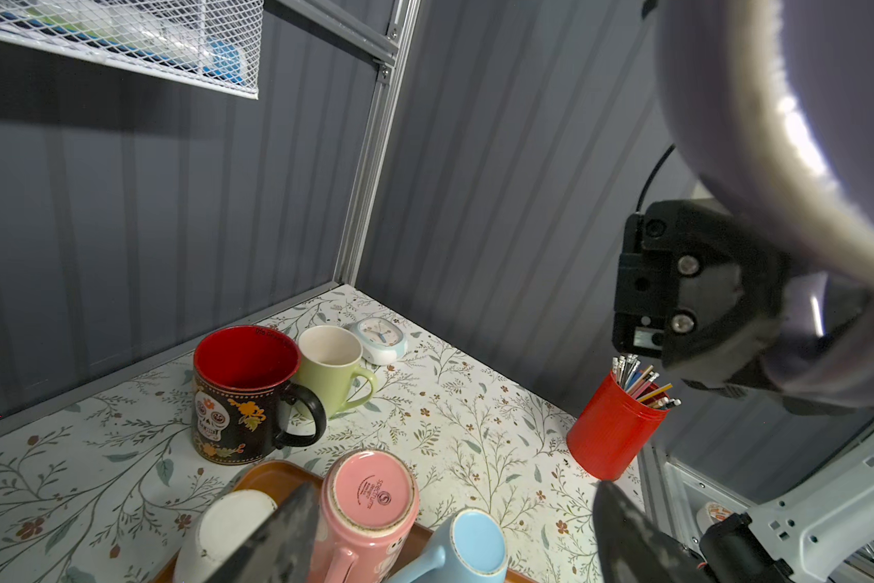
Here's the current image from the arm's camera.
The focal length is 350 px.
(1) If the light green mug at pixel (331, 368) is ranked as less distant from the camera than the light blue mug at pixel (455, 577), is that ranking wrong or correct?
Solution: wrong
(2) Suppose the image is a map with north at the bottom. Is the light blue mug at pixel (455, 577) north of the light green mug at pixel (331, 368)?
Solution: yes
